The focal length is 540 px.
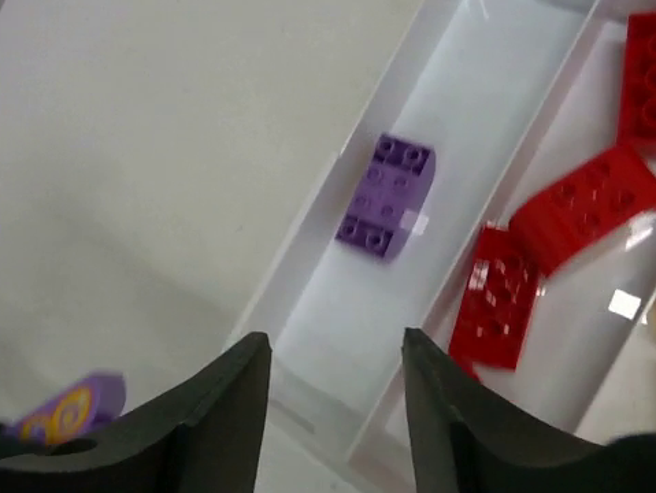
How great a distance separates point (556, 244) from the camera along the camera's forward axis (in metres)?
0.223

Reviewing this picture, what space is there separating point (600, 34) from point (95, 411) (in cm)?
29.7

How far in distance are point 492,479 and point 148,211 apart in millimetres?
368

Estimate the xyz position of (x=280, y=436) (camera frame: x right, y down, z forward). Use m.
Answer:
(-0.027, 0.108, 0.304)

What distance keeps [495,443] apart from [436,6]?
271 mm

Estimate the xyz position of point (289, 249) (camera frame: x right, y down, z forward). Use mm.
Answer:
(-19, 2, 279)

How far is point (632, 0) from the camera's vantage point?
25.3 centimetres

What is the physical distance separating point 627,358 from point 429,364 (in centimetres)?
17.1

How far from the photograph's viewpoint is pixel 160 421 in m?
0.086

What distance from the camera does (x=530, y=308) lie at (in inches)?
9.29

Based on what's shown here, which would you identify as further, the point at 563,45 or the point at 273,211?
the point at 273,211

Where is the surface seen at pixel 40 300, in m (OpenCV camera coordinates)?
(-0.213, 0.040, 0.408)

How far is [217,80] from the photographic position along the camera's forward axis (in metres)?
0.379

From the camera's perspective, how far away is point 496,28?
11.66 inches

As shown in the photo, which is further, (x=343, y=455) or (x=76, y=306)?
(x=76, y=306)

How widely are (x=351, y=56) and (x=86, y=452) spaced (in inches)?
12.05

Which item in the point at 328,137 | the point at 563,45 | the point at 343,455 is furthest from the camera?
the point at 328,137

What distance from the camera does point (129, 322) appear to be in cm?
36.8

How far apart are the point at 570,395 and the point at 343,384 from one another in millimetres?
115

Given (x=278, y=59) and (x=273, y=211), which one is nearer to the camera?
(x=273, y=211)

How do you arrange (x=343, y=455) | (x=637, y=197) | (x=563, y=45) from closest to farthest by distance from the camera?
(x=637, y=197) → (x=343, y=455) → (x=563, y=45)

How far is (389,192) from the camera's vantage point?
0.279 meters

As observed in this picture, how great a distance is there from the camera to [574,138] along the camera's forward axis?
0.266 metres
